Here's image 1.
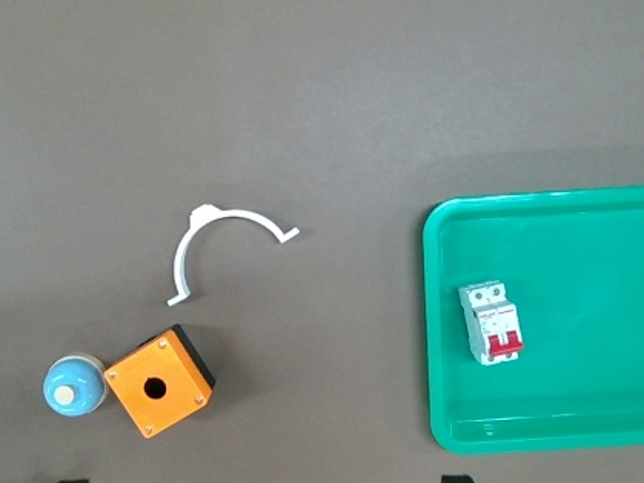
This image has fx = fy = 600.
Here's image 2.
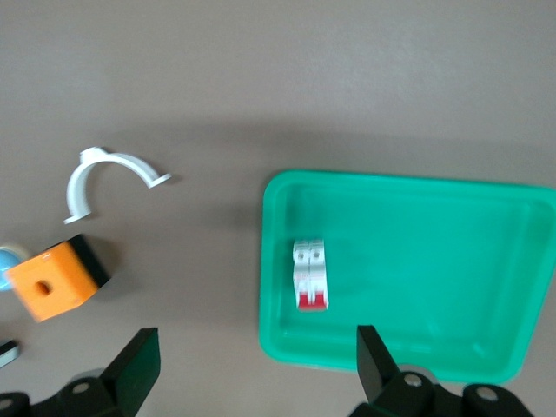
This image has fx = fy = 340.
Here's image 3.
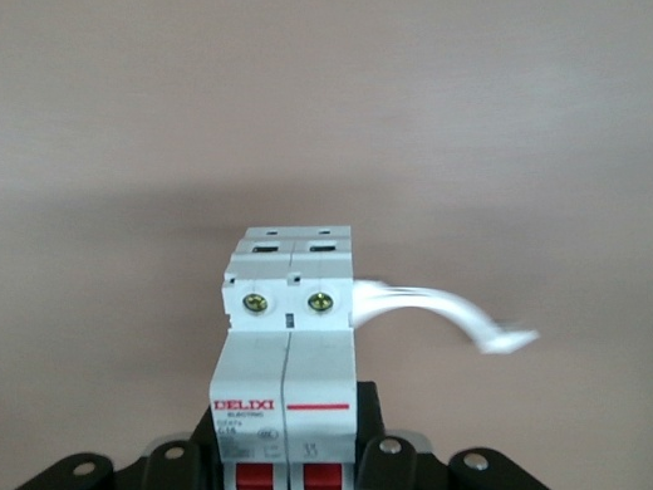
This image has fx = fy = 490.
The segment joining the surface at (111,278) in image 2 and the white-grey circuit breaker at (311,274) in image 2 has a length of 29.4 cm.
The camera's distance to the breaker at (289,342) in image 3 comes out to 13.4 cm.
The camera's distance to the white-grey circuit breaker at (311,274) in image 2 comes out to 37.0 cm.
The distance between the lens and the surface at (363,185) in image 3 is 27.8 cm.
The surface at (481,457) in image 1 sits 63.4 cm from the camera.
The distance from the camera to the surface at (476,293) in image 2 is 42.2 cm.
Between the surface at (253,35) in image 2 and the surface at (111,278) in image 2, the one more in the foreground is the surface at (253,35) in image 2.
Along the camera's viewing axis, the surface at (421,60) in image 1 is 59.7 cm out.
